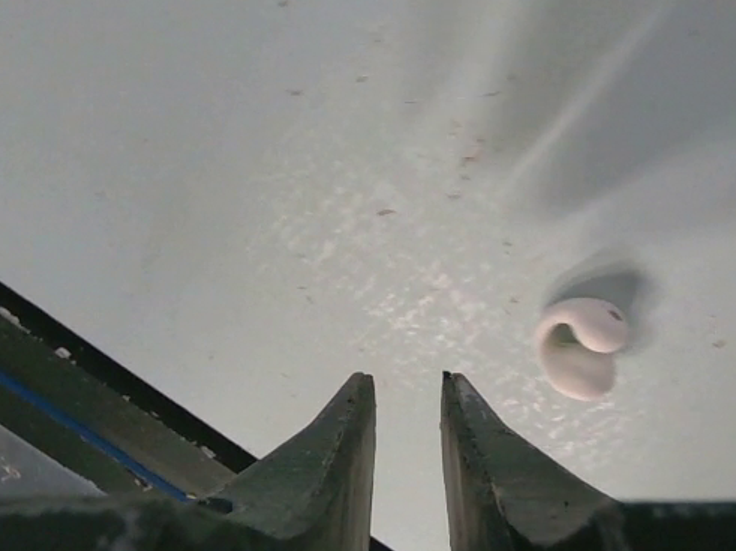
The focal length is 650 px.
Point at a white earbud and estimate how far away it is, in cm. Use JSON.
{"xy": [583, 330], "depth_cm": 16.4}
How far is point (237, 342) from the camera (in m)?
0.227
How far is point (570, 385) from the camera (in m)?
0.175
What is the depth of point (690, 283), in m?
0.146
